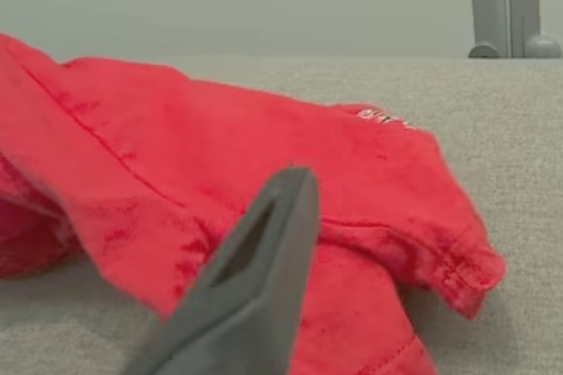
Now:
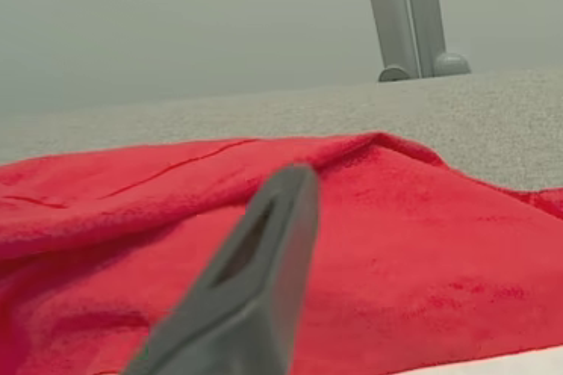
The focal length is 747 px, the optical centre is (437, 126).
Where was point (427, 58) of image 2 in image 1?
[519, 39]
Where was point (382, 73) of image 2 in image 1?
[472, 49]
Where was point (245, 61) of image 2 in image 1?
[337, 25]
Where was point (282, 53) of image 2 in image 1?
[374, 21]
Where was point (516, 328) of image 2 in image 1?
out of view
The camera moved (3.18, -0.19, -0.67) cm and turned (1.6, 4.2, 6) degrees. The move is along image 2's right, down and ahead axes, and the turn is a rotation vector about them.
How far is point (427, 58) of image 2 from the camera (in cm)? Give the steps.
Same point in image 1: (519, 39)
Lens distortion: small
Corrected for the turn = (519, 39) rotated by (-1.6, -4.2, -6) degrees = (455, 55)
Shift in x = 455 - 427 = 28 px
Pixels from centre = 455 - 437 = 18 px
Depth = (focal length * move right - pixels from centre * move ahead) / shift = (747 * 3.18 - 18 * (-0.67)) / 28 = (2375.46 - (-12.06)) / 28 = 2387.52 / 28 = 85.3 cm
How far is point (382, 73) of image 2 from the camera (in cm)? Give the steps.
Same point in image 1: (472, 49)
Lens distortion: small
Corrected for the turn = (472, 49) rotated by (-1.6, -4.2, -6) degrees = (410, 70)
Shift in x = 410 - 382 = 28 px
Pixels from centre = 410 - 437 = -27 px
Depth = (focal length * move right - pixels from centre * move ahead) / shift = (747 * 3.18 - (-27) * (-0.67)) / 28 = (2375.46 - 18.09) / 28 = 2357.37 / 28 = 84.2 cm
